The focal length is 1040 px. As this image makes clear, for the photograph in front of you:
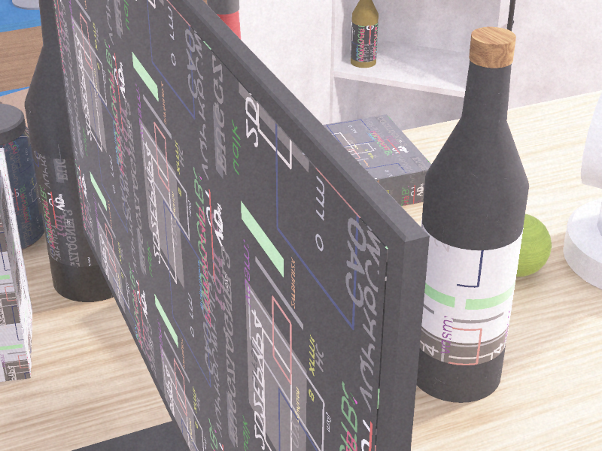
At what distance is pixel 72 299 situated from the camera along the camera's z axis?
94.6 centimetres

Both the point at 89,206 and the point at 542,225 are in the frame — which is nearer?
the point at 89,206

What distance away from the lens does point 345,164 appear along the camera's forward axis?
326mm

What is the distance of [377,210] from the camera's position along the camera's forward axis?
30.5 centimetres

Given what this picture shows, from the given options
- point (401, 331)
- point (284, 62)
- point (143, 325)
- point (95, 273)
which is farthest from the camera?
point (284, 62)

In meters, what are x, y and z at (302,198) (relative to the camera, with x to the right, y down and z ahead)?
(0.000, -0.009, 0.359)

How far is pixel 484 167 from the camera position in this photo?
0.729 meters

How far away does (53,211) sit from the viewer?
2.941ft

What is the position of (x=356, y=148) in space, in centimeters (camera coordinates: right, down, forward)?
(5.9, -8.2, 110.4)

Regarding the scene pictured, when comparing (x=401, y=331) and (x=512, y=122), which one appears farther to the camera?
(x=512, y=122)

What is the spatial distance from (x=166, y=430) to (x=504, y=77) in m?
0.365

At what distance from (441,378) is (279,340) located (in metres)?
0.431

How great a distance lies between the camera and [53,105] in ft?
2.755

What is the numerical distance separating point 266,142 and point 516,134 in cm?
87.5

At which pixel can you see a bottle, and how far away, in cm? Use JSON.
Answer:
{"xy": [473, 233], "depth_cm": 74.6}

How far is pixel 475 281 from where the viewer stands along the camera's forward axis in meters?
0.769

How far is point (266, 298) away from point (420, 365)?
438 mm

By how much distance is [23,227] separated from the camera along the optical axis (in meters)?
0.995
